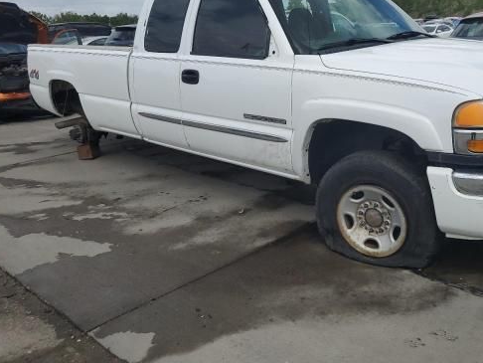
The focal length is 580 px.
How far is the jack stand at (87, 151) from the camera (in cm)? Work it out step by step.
Edges: (77, 151), (101, 151)
Actual span ≈ 28.8 cm
Apparent span = 101 - 77 = 24 px
Depth = focal length × actual span / apparent span = 580 × 28.8 / 24 = 696.0 cm
